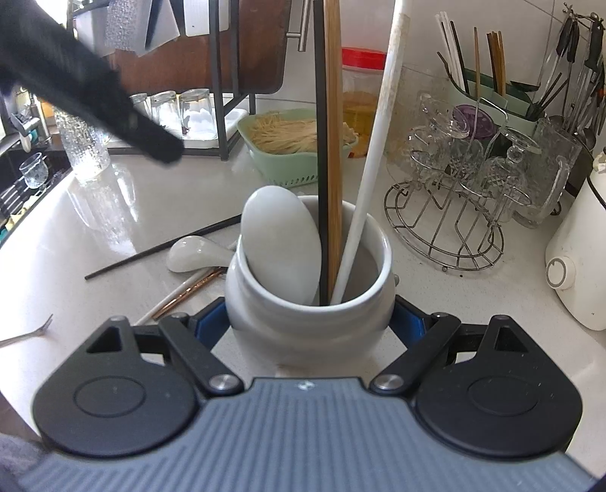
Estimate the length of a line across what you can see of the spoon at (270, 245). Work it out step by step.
Physical span ≈ 3.2 cm
Edge pixels: (241, 245), (320, 245)
Span in pixels = 320 - 241 = 79 px
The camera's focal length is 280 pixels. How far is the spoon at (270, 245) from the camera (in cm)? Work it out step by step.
Distance from the camera = focal length * physical span / span in pixels = 280 * 3.2 / 79 = 11.3 cm
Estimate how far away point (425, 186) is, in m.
0.372
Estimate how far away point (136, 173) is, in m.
0.377
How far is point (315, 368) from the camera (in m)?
0.100
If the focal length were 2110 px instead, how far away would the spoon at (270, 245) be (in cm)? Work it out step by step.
Distance from the camera = focal length * physical span / span in pixels = 2110 * 3.2 / 79 = 85.5 cm
